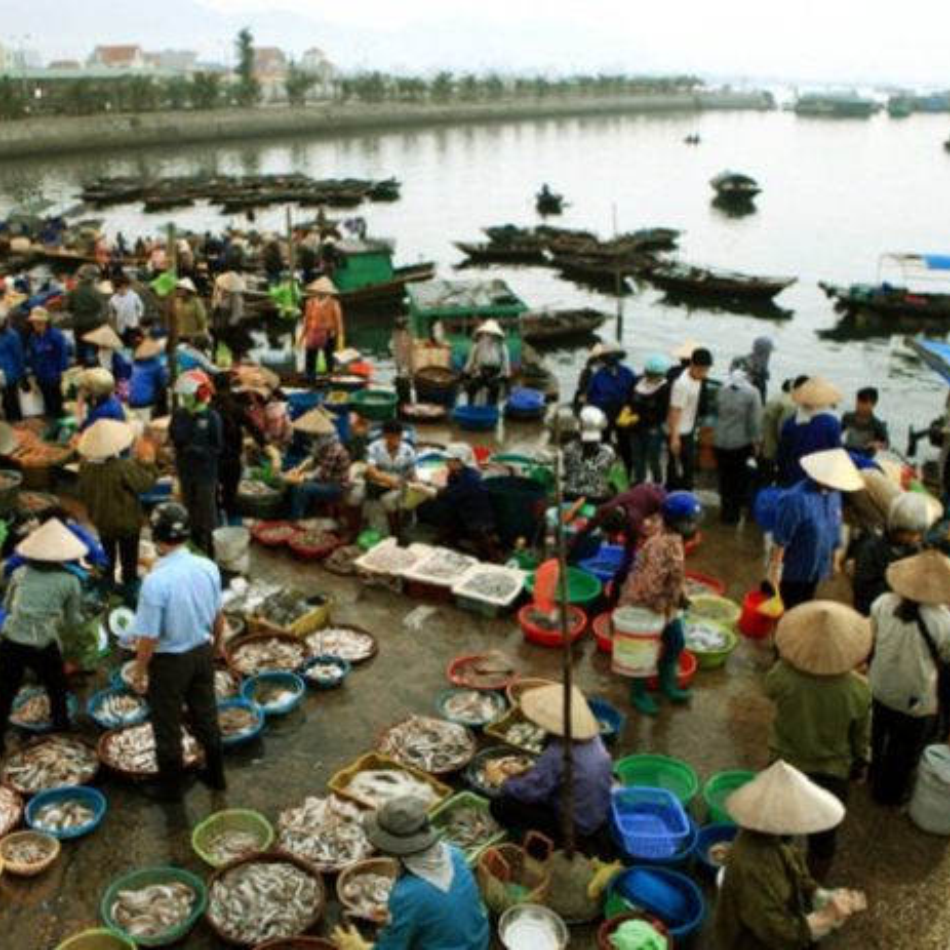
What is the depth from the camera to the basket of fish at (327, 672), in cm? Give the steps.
Edge pixels: (298, 672), (350, 672)
Actual span across the line of sight ~ 37.5 cm
Apparent span = 350 - 298 = 52 px
Focal length ~ 980 px
Depth = focal length * actual span / apparent span = 980 * 37.5 / 52 = 706.7 cm
